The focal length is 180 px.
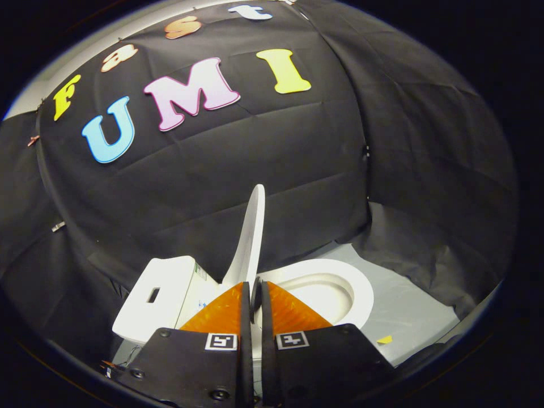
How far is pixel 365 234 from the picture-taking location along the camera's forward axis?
1.177 m

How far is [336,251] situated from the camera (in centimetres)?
124.6

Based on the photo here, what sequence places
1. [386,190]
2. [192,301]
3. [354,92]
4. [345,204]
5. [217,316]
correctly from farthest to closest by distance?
1. [345,204]
2. [386,190]
3. [354,92]
4. [192,301]
5. [217,316]

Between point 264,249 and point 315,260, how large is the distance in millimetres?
463

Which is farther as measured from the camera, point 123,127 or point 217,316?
point 123,127

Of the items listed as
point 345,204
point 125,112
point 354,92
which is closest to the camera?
point 125,112

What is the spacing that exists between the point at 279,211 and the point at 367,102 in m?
0.791

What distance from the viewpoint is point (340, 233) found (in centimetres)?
112.1

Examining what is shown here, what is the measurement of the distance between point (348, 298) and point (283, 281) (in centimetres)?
24.6

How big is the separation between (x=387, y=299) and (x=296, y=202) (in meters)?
0.836

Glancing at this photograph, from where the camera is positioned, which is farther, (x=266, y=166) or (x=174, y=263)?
(x=266, y=166)

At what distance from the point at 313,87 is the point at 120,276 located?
1767mm

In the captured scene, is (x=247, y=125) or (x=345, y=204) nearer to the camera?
(x=247, y=125)

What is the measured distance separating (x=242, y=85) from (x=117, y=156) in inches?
27.48

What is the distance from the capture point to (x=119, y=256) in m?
0.842

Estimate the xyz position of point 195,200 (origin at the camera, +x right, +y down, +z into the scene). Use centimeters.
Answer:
(-36.1, -1.8, 81.7)

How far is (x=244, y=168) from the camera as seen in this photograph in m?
0.791

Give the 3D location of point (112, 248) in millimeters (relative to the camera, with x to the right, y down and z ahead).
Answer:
(-1019, 330, 799)

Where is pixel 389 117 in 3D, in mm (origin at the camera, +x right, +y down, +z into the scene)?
(543, -442, 594)

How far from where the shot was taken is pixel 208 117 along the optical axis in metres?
0.651

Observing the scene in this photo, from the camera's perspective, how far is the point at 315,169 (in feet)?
2.820

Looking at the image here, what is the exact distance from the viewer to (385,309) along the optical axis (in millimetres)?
658

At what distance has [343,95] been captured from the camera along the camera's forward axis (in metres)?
0.694
